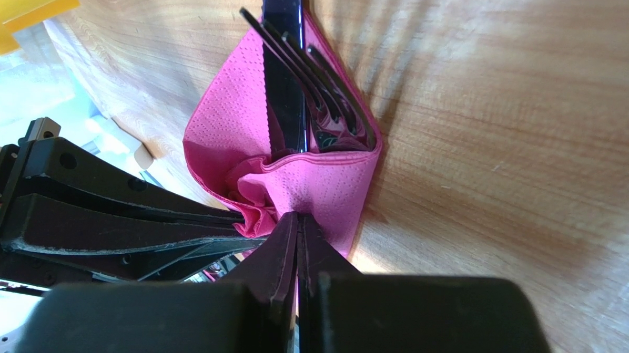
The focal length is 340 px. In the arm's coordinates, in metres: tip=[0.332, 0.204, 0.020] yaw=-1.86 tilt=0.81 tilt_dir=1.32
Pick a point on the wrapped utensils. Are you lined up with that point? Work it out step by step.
Wrapped utensils: pixel (285, 94)
Going straight down, the gripper lands at: (310, 207)
Error right in the picture ≈ -0.006 m
Error up in the picture ≈ 0.063 m
Picture right, in the arm's axes = (cos(yaw), sin(yaw)) = (cos(-1.86), sin(-1.86)) = (-0.285, -0.958)
Picture up, in the arm's axes = (-sin(yaw), cos(yaw)) = (0.958, -0.285)
Move = error right × picture right + error up × picture up = -0.006 × (-0.285, -0.958) + 0.063 × (0.958, -0.285) = (0.062, -0.012) m
Goal = tip + move = (0.332, 0.204) + (0.062, -0.012) = (0.394, 0.192) m
Distance to move = √(0.062² + (-0.012)²) = 0.063 m
Lined up (within 0.02 m)? 0.063 ≥ 0.02, so no
